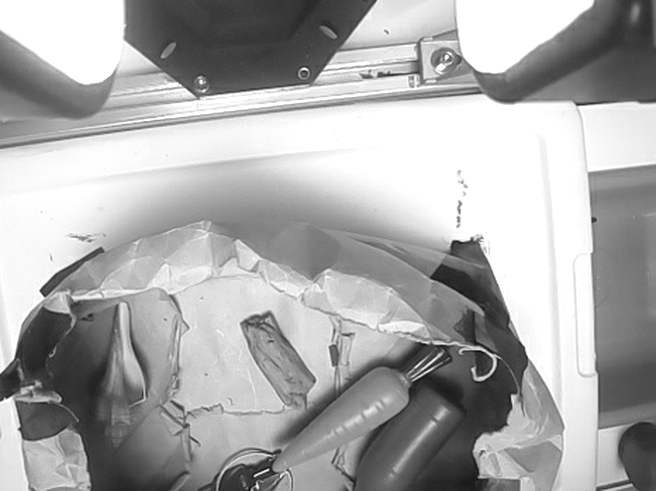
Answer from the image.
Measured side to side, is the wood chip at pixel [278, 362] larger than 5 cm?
no
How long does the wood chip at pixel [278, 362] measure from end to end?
6.5 cm
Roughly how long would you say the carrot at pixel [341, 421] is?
9.9 cm
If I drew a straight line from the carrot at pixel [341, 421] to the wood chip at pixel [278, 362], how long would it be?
5.3 cm
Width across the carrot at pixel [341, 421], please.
2.6 cm
